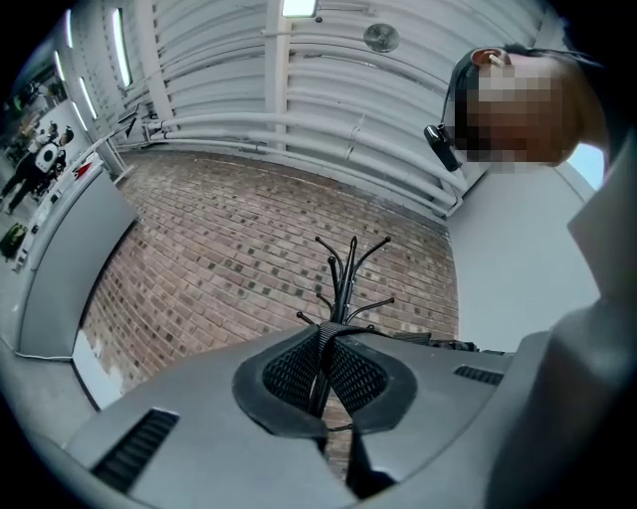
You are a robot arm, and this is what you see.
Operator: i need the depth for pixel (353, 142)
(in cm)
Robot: Depth: 95.5 cm.
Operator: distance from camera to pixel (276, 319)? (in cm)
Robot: The depth is 68.4 cm.
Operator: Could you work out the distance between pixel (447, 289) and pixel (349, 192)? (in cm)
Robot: Estimated: 110.5 cm.
